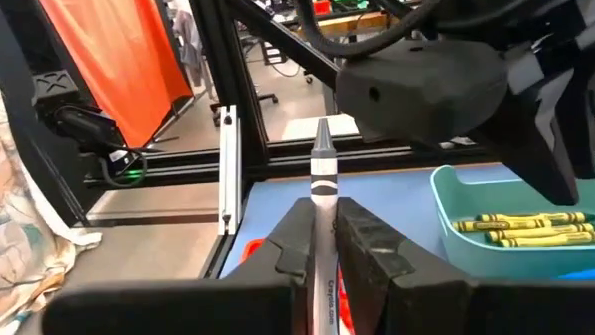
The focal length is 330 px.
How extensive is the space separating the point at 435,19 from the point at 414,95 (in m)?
0.062

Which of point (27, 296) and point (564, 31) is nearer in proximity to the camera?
point (564, 31)

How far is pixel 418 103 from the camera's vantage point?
118mm

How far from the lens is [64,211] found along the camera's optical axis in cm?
172.4

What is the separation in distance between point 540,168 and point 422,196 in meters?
0.181

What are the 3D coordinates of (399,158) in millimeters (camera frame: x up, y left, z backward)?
(11, -123, -395)

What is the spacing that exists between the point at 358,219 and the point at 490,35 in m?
0.120

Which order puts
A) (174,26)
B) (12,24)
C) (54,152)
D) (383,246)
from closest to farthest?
1. (383,246)
2. (12,24)
3. (54,152)
4. (174,26)

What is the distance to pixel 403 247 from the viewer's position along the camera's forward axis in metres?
0.071

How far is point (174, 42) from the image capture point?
10.512 ft

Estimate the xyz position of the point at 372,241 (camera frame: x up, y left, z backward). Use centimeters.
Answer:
(-1.7, -1.7, -7.4)

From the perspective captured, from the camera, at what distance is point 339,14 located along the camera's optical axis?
5.081 ft

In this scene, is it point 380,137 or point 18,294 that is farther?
point 18,294

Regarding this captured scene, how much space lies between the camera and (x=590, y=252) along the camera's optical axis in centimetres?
19.5

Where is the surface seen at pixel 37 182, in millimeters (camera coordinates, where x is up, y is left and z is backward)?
(-75, 1296, -1582)

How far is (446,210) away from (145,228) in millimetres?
1755

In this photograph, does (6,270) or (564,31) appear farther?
(6,270)

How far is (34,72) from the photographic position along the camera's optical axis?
0.403 m

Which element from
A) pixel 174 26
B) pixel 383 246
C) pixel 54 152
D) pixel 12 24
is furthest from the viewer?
pixel 174 26

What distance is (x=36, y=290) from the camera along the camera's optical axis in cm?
141.3

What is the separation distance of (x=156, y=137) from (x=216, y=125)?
0.542m

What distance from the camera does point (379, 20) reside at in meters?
1.488

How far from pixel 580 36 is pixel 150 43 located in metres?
3.261
